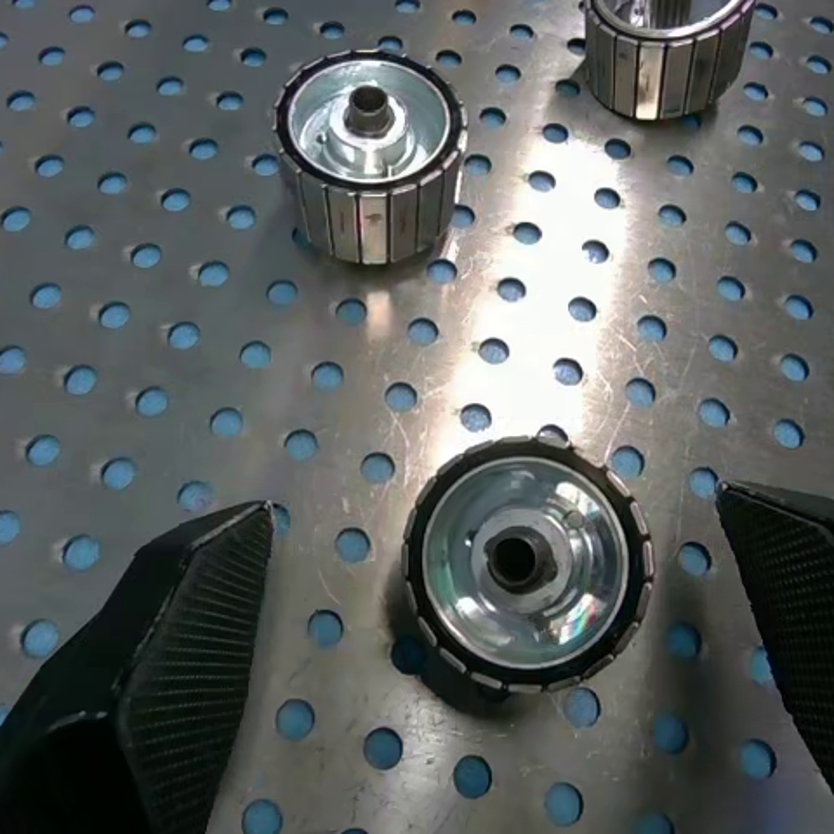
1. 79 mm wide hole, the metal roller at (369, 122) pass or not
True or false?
true
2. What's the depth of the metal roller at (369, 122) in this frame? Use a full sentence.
Measured from the camera, the metal roller at (369, 122) is 121 mm away.
